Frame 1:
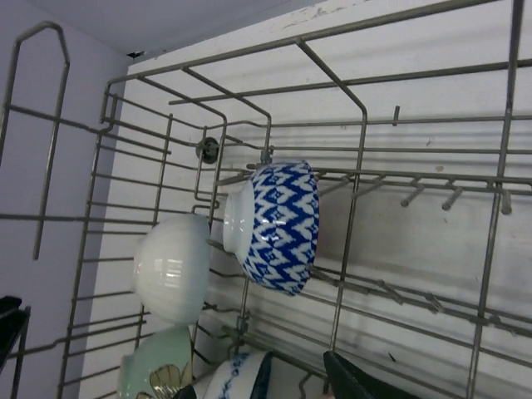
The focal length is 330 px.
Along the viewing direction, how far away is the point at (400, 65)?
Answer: 28.8 centimetres
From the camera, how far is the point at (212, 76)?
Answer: 43.5 centimetres
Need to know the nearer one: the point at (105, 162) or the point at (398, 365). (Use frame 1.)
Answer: the point at (398, 365)
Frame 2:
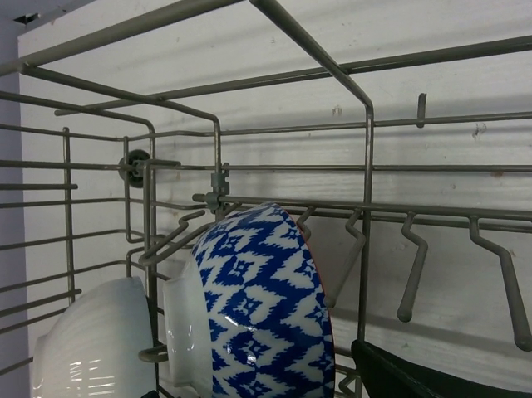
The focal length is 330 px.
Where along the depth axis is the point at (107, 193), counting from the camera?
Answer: 38.3 centimetres
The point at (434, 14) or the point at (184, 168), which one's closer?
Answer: the point at (434, 14)
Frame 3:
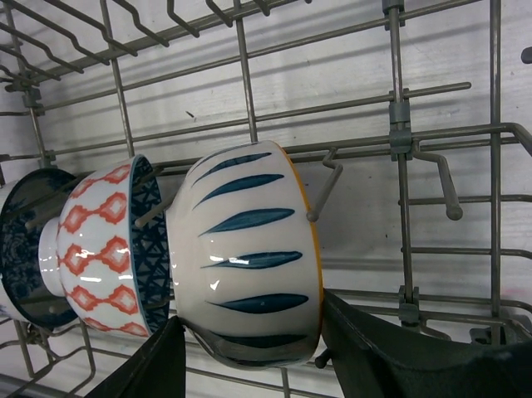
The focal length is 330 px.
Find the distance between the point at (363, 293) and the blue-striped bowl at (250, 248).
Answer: 10.8 centimetres
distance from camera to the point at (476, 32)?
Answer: 15.5 centimetres
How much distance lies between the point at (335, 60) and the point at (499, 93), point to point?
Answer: 8.2 centimetres
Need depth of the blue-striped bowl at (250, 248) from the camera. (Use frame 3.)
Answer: 11.2 centimetres
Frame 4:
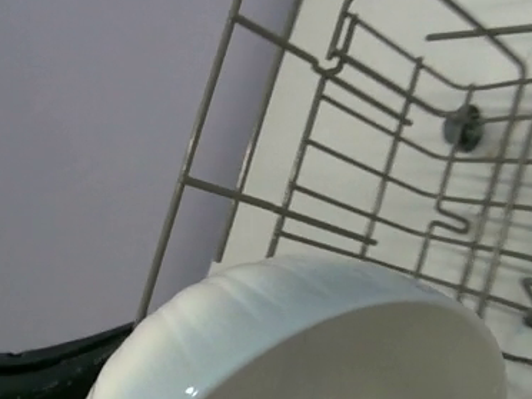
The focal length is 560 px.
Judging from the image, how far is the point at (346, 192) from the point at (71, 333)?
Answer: 34.9 centimetres
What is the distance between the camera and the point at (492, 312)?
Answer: 42.1 centimetres
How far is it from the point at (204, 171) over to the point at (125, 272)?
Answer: 15.2 centimetres
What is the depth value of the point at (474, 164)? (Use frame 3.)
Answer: 16.2 centimetres
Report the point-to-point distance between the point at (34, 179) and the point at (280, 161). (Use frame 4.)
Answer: 27.7 centimetres
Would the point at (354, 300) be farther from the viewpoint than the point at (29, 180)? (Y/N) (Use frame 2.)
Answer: N
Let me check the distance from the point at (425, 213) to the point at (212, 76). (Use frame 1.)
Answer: 32.0 centimetres
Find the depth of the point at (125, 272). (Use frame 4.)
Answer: 65.3 centimetres
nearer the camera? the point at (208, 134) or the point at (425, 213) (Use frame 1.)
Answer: the point at (425, 213)
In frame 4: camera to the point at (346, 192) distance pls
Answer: 57.4 centimetres
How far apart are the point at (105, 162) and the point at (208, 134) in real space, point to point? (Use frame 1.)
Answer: 29.6 centimetres
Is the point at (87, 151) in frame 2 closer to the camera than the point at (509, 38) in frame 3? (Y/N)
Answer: N
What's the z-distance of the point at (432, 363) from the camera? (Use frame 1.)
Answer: 25.6 centimetres
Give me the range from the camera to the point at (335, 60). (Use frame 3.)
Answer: 18.0 centimetres
